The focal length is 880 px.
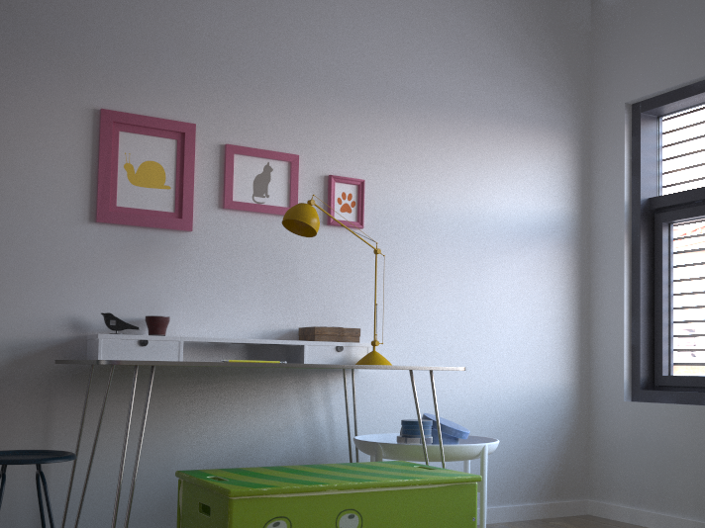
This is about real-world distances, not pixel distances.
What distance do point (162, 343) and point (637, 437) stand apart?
2350 millimetres

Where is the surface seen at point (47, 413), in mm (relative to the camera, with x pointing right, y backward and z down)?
(-1125, -3289, 556)

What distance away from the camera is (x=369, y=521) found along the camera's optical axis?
2460mm

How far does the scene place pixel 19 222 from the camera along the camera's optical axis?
332 cm

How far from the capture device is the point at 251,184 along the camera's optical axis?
12.3 ft

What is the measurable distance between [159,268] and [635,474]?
246 cm

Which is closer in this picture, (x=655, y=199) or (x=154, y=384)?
(x=154, y=384)

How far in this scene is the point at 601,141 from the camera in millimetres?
4604

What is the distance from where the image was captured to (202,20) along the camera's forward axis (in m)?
3.73

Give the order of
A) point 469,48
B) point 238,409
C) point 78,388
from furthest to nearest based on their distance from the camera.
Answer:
point 469,48 → point 238,409 → point 78,388

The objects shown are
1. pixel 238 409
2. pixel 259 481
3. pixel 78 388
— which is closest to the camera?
pixel 259 481

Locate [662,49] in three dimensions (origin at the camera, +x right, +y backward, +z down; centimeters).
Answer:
(152, -428, -105)

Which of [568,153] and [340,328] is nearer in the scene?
[340,328]

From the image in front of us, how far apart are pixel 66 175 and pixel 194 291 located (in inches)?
25.5

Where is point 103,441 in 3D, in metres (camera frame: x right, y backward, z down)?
(-0.95, -3.37, 0.68)

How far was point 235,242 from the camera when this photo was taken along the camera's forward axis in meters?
3.69

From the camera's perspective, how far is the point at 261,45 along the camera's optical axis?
3840 millimetres

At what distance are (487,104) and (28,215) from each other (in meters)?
2.23

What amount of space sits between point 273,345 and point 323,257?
0.46 meters

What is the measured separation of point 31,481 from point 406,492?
1.51 m

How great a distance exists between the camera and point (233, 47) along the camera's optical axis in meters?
3.78

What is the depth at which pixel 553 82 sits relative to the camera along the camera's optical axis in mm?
4597

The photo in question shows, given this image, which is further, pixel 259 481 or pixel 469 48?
pixel 469 48
